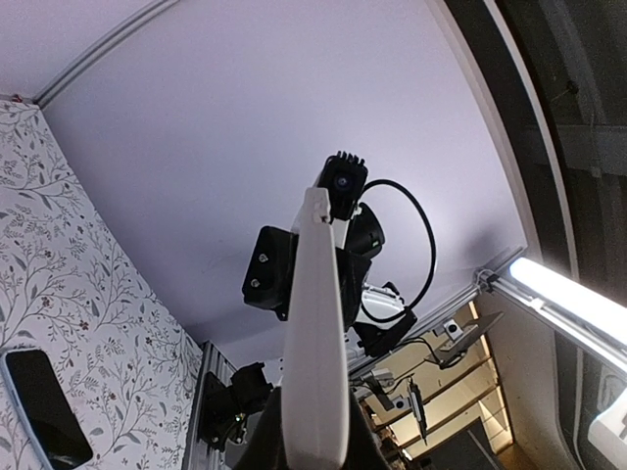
Which is farther out, pixel x=586, y=202 or pixel x=324, y=172? Return JSON.
Answer:
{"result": "pixel x=586, y=202"}
Tell me how far it is between pixel x=586, y=202 and pixel x=429, y=194. (Unit: centimeters) A rough figure will do. Return JSON.
Answer:
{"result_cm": 211}
Pick the nearer of pixel x=551, y=151 and pixel x=197, y=184. Return JSON.
Answer:
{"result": "pixel x=197, y=184"}
So how far away from us is pixel x=394, y=153 in this picture? (Unit: centimeters) A rough figure will do. Return JSON.
Answer:
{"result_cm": 75}
